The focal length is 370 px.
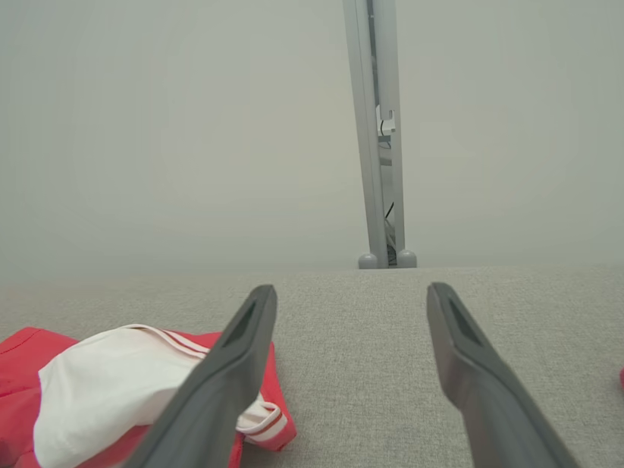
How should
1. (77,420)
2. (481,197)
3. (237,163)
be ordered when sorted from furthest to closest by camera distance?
(237,163), (481,197), (77,420)

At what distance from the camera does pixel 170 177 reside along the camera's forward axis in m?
0.749

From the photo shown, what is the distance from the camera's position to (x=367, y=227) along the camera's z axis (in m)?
0.718

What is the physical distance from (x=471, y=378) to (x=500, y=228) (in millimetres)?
666

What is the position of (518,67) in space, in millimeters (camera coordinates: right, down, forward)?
(313, -253, 553)

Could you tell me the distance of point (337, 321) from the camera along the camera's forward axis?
0.339m

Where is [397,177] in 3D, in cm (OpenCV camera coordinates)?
(15.4, -10.2, 67.0)

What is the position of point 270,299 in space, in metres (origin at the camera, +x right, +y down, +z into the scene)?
(-0.011, 0.018, 0.101)

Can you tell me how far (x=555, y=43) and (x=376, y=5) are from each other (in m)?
0.269

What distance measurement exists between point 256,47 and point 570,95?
496mm

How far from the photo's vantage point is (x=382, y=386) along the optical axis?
0.258 meters

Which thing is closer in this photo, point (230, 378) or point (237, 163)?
point (230, 378)

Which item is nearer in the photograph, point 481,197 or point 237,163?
point 481,197

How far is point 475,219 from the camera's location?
26.11 inches

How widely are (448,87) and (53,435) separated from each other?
24.62 inches

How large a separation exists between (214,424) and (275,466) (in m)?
0.181

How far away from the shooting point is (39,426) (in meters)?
0.190

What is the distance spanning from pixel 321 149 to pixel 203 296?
1.163 feet

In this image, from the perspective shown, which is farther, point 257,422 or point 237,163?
point 237,163

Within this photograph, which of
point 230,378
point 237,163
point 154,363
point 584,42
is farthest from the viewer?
point 237,163

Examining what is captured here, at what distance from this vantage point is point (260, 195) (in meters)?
0.729

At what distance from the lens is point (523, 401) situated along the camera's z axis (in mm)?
63

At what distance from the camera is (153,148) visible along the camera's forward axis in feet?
2.398
